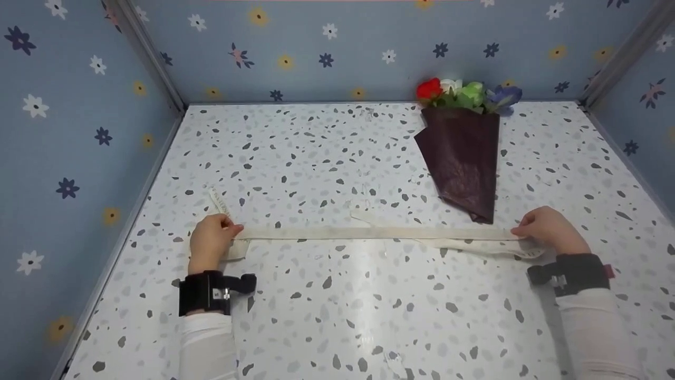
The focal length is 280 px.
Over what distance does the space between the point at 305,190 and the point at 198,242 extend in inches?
9.18

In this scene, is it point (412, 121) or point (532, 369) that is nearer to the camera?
point (532, 369)

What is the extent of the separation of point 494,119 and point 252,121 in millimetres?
629

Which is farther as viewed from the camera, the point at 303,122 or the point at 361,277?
the point at 303,122

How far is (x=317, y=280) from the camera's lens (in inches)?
19.72

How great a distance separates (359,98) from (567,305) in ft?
2.19

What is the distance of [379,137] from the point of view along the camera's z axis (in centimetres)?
70.9

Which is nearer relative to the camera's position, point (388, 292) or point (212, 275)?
point (212, 275)

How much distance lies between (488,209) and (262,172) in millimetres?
498

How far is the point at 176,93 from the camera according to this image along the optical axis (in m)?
0.78

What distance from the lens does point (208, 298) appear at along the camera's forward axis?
1.371 ft

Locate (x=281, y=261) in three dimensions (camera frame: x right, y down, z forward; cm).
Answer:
(-12.0, 12.8, 52.2)

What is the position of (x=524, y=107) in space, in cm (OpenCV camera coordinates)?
(50.3, -24.2, 77.8)

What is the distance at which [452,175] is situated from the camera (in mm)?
615

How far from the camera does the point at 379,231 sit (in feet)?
1.83

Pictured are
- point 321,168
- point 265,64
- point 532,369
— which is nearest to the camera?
point 532,369

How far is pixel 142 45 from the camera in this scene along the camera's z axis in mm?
655

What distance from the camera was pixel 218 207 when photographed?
0.59m

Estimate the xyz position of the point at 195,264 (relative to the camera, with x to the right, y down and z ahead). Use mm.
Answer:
(-241, 115, 448)

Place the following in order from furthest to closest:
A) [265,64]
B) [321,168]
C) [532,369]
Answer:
[265,64] > [321,168] > [532,369]

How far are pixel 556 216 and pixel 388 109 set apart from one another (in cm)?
46.9

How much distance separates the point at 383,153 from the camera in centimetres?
67.8

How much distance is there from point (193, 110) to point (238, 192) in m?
0.34
